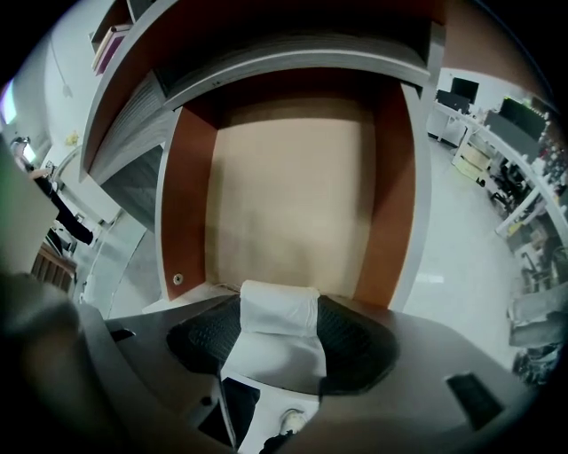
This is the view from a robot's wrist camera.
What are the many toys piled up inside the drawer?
There are none; the drawer is empty.
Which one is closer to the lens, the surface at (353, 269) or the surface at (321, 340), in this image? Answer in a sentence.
For the surface at (353, 269) versus the surface at (321, 340), closer to the camera is the surface at (321, 340).
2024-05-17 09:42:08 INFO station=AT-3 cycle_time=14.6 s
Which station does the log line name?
The log line names station AT-3.
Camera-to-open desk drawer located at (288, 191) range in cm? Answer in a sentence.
From the viewpoint of this photo, the open desk drawer located at (288, 191) is 11.9 centimetres away.
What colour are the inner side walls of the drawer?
Reddish brown
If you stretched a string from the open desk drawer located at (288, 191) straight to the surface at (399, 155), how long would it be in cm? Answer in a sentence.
Going straight from the open desk drawer located at (288, 191) to the surface at (399, 155) covers 9.3 centimetres.
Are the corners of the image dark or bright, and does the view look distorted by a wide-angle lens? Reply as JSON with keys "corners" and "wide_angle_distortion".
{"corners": "dark", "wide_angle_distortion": true}
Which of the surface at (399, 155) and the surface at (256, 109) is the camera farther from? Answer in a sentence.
Of the surface at (399, 155) and the surface at (256, 109), the one sitting further away is the surface at (256, 109).
